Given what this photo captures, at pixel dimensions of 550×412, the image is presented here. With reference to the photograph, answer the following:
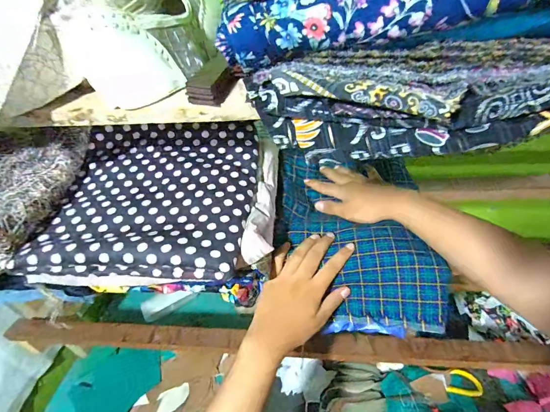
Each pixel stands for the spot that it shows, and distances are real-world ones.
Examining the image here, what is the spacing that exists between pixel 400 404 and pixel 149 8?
822 mm

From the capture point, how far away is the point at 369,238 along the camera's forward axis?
1.330 feet

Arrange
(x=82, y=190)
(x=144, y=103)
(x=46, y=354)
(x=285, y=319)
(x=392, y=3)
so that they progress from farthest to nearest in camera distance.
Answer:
(x=46, y=354) > (x=82, y=190) > (x=285, y=319) > (x=144, y=103) > (x=392, y=3)

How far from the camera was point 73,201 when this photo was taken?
40.9 cm

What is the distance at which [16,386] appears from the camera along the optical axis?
2.667 feet

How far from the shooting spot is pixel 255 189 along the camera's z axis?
422 millimetres

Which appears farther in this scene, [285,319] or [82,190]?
[82,190]

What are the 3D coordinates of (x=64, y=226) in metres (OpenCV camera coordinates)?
(-0.234, 0.023, 0.382)

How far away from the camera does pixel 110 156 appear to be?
0.455m

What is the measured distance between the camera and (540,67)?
196 mm

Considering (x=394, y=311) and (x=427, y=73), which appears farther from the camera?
(x=394, y=311)

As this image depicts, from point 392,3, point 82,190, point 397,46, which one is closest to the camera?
point 392,3

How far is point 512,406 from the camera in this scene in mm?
644

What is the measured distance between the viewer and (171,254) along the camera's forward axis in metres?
0.331

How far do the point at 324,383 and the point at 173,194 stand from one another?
0.594 metres

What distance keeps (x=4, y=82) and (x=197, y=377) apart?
0.746m

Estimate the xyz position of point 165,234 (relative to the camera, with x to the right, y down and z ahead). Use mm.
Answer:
(-115, 30, 354)

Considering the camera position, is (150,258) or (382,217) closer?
(150,258)

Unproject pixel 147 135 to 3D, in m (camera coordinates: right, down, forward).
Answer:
(-0.177, -0.099, 0.467)

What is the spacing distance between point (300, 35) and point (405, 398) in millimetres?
742

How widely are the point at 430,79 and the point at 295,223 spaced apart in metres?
0.263

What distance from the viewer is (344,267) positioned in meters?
0.396

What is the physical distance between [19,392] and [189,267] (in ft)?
2.671
